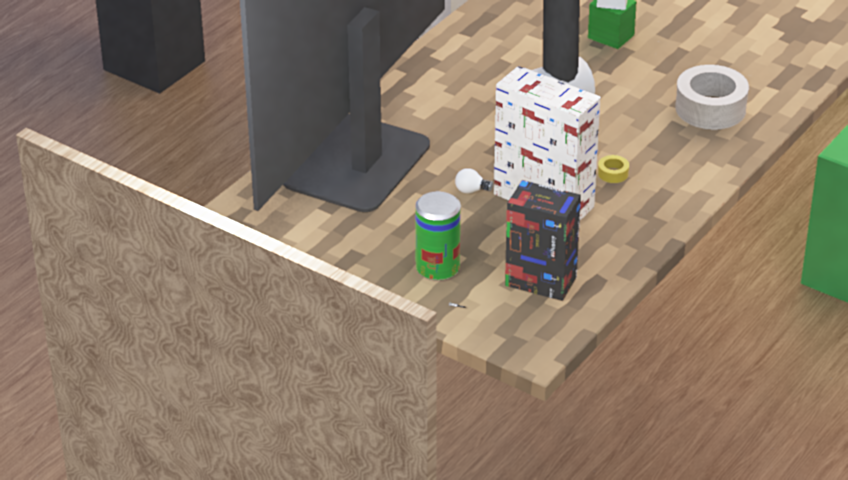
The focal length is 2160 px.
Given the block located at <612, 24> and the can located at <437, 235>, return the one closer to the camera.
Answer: the can
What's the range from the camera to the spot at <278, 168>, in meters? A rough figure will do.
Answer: 3.2m
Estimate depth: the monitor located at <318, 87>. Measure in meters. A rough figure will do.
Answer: 3.2m
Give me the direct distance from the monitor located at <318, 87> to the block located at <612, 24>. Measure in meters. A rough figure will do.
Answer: 0.7m
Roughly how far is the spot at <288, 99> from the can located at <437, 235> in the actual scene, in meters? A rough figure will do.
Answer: 0.3m
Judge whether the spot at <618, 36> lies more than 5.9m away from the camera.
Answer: no
